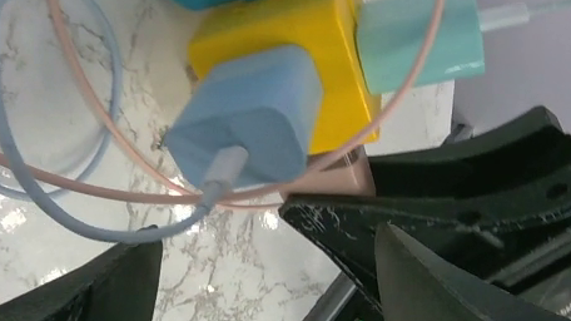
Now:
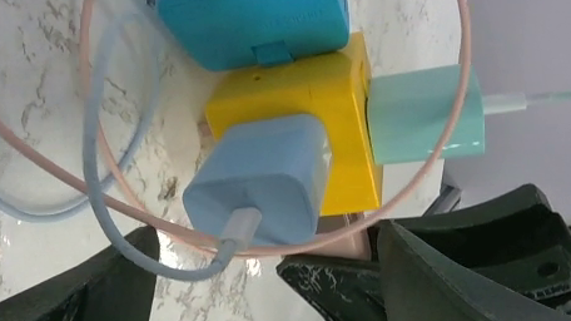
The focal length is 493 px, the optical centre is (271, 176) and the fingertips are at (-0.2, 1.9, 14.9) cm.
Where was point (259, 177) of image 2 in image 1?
[243, 114]
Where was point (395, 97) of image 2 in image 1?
[385, 21]
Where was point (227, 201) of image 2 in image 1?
[210, 141]
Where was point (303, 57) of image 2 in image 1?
out of view
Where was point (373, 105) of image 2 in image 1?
[363, 32]
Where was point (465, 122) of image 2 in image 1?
[459, 41]
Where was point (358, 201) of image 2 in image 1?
[353, 130]
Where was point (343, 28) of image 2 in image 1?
out of view
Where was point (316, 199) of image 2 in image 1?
[303, 131]
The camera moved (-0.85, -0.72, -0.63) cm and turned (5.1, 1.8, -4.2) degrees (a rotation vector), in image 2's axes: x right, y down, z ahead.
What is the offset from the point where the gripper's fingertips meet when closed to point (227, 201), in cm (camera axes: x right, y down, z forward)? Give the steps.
Same point in image 1: (210, 141)
Lens distortion: small
With the camera's turn undone = (210, 141) rotated by (-5.1, -1.8, 4.2) degrees = (196, 180)
Disparity in x = 196 - 227 = -31 px
Pixels from centre = 196 - 271 = -75 px
Depth = (focal length * move right - pixels from centre * move ahead) / disparity = (493 * (-0.85) - (-75) * (-0.63)) / (-31) = (-419.05 - 47.25) / (-31) = -466.3 / (-31) = 15.0 cm
Right of the camera = (x - centre x) * depth / focal length = (227 - 271) * 15.0 / 493 = -1.3 cm
Down from the camera = (y - centre y) * depth / focal length = (201 - 176) * 15.0 / 493 = 0.8 cm
Offset = (right, down, depth) - fingertips = (-1.3, 0.8, 15.0) - (-0.2, 1.9, 14.9) = (-1.1, -1.1, 0.1) cm
Is that point where the fingertips would close? maybe
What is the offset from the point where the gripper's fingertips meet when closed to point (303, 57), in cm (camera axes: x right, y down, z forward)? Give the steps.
Same point in image 1: out of view, so can't triangulate
Depth by eye ~ 19.5 cm
Right of the camera = (x - centre x) * depth / focal length = (303 - 271) * 19.5 / 493 = 1.3 cm
Down from the camera = (y - centre y) * depth / focal length = (57 - 176) * 19.5 / 493 = -4.7 cm
Offset = (right, down, depth) - fingertips = (1.3, -4.7, 19.5) - (-0.2, 1.9, 14.9) = (1.5, -6.6, 4.6) cm
Is that point where the fingertips would close? no
